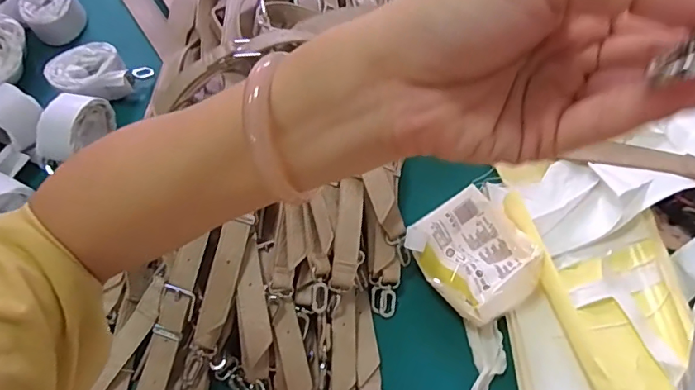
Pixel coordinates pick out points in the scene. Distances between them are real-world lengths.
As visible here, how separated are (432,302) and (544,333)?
0.119 meters

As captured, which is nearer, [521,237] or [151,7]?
[521,237]

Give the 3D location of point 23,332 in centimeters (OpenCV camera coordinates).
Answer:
(-15.0, 6.4, 23.4)

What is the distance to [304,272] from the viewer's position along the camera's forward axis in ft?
1.625

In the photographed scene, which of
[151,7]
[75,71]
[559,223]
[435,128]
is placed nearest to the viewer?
[435,128]

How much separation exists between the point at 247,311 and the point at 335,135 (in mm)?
322

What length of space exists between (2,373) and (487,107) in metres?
0.230

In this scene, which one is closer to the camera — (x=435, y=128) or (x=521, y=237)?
(x=435, y=128)

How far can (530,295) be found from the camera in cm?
53.4

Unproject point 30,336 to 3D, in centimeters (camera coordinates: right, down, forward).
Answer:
(-14.8, 6.6, 23.7)

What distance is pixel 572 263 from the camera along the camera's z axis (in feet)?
1.846

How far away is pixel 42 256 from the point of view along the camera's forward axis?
0.842 feet

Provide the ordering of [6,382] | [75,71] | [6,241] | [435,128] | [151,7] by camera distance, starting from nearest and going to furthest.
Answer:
[435,128], [6,382], [6,241], [75,71], [151,7]

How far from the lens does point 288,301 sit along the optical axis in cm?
48.7

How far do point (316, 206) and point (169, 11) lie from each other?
0.427m

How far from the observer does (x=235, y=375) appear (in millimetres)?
497

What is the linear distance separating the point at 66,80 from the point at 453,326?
0.576 m

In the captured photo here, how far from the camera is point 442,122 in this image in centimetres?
16.7

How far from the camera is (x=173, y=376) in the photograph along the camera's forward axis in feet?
1.606

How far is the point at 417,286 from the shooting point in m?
0.547

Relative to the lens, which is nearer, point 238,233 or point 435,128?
point 435,128

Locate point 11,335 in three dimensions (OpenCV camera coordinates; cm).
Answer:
(-15.3, 6.4, 23.1)

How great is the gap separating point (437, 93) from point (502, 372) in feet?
1.353
